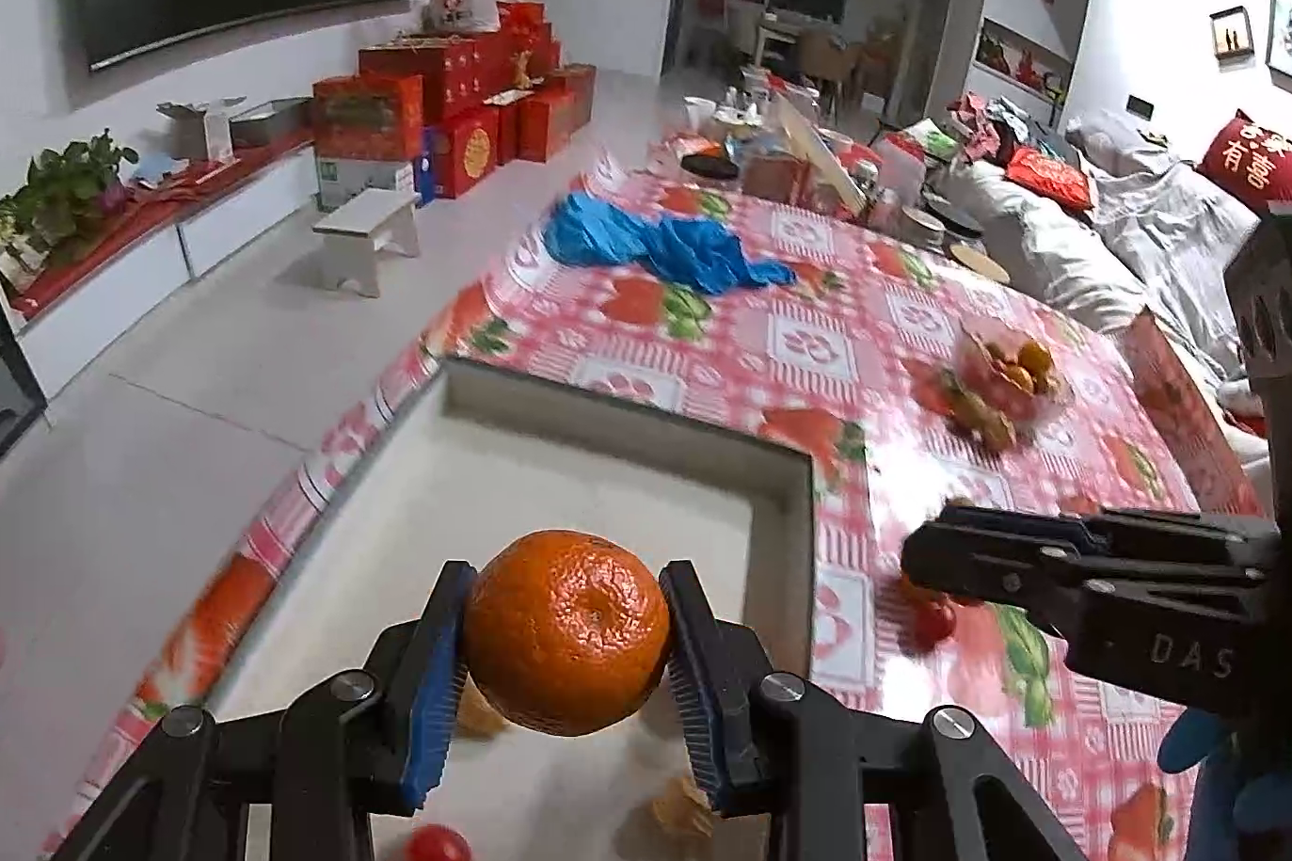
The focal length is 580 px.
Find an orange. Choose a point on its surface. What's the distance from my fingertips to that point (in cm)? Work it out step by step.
Where the fingertips would meet: at (567, 578), depth ≈ 13.1 cm
Orange: at (565, 617), depth ≈ 9.2 cm
Ahead = object depth - fingertip depth = 9.2 - 13.1 = -3.9 cm
Right of the fingertips ≈ 0.0 cm
Down from the fingertips ≈ -0.3 cm
Total distance = sqrt(ahead^2 + right^2 + down^2) = sqrt((-3.9)^2 + 0.0^2 + (-0.3)^2) = 3.9 cm
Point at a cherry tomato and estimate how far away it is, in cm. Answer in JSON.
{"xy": [439, 855], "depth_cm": 15.1}
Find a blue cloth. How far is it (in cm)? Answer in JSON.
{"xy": [695, 252], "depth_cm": 49.5}
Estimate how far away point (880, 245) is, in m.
0.606
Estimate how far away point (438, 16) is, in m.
1.923
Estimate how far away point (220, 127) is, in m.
1.355
